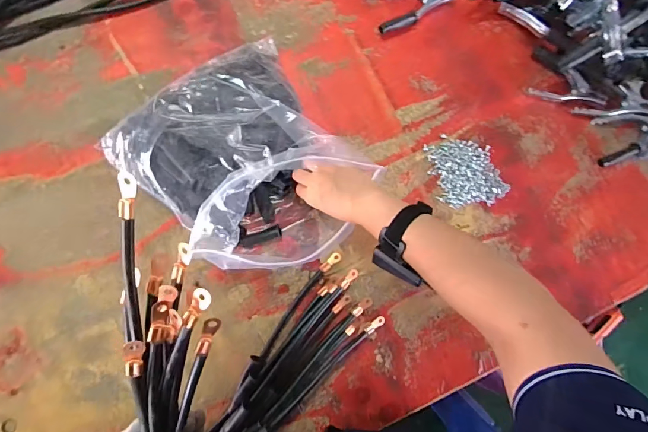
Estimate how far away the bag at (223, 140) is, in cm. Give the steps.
Edge pixels: (171, 83), (322, 258)
Real size ≈ 32.1 cm
Apparent size = sqrt((322 - 171)^2 + (258 - 83)^2) = 231 px
Focal length ≈ 370 px
Distance from the camera = focal length * real size / apparent size = 370 * 32.1 / 231 = 51.4 cm
